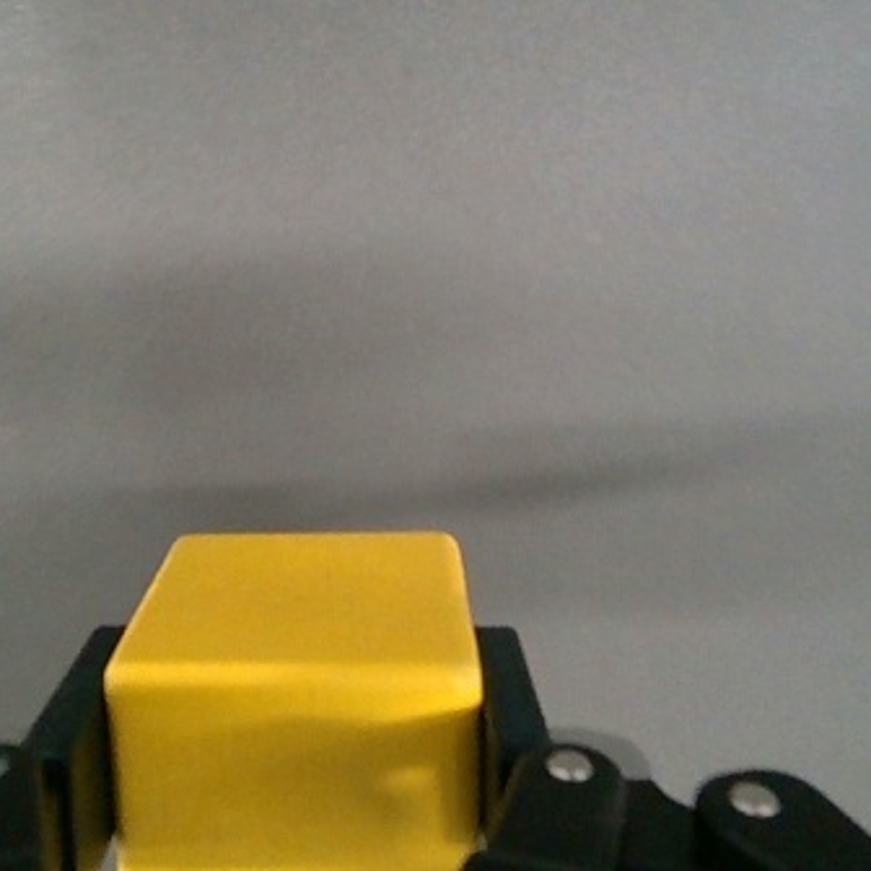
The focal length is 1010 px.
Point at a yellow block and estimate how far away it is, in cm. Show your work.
Location: (294, 677)
Edges: (112, 745), (478, 745)
Span in the image = 478 - 112 = 366 px
Real span ≈ 4.6 cm
Distance from the camera = focal length · real span / span in the image = 1010 · 4.6 / 366 = 12.7 cm
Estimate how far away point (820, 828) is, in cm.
10.1
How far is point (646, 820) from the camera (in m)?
0.112
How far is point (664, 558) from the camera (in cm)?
25.5
